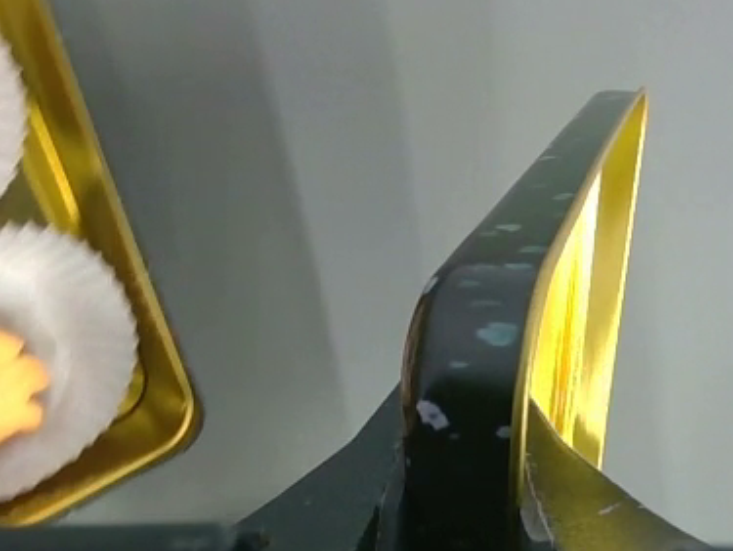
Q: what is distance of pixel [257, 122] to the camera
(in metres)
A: 0.307 metres.
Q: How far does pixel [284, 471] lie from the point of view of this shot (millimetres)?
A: 328 millimetres.
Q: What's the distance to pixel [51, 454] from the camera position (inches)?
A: 9.7 inches.
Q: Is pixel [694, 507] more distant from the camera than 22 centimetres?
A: Yep.
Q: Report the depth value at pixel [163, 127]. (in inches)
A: 11.3 inches.
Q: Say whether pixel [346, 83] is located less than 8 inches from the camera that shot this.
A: Nope.
